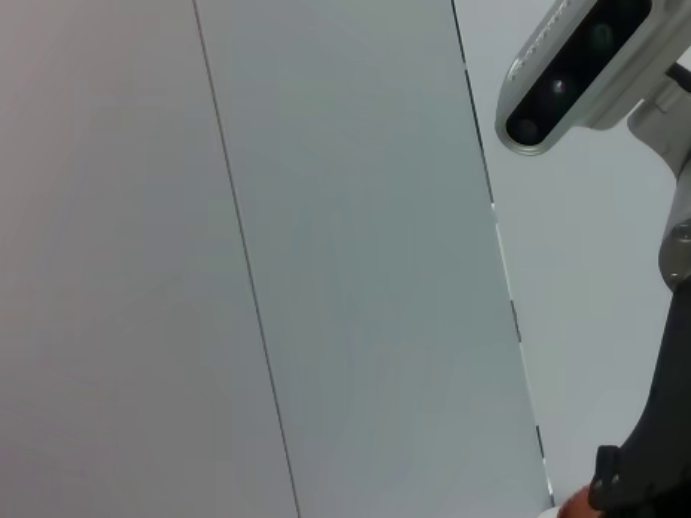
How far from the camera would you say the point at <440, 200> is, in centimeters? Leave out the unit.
85.7
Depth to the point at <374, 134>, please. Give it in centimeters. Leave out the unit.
77.2
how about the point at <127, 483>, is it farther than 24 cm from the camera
Yes.
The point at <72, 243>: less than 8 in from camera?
No.
